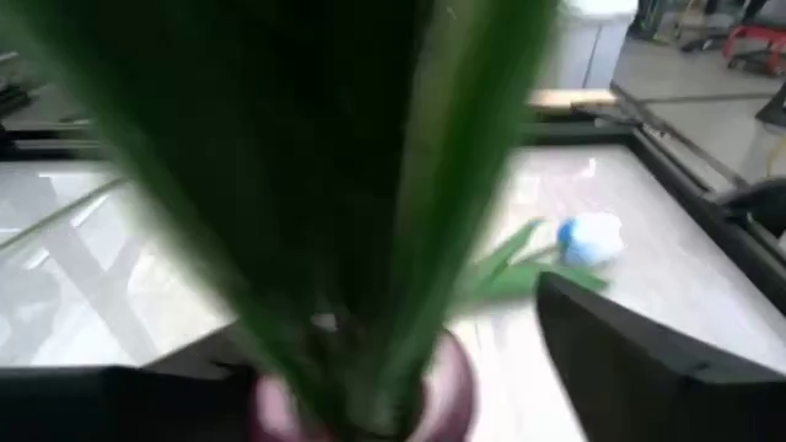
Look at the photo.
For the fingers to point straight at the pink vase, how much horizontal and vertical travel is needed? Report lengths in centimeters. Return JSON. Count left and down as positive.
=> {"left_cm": 3, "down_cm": 0}
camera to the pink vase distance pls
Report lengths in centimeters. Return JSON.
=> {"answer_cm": 7}
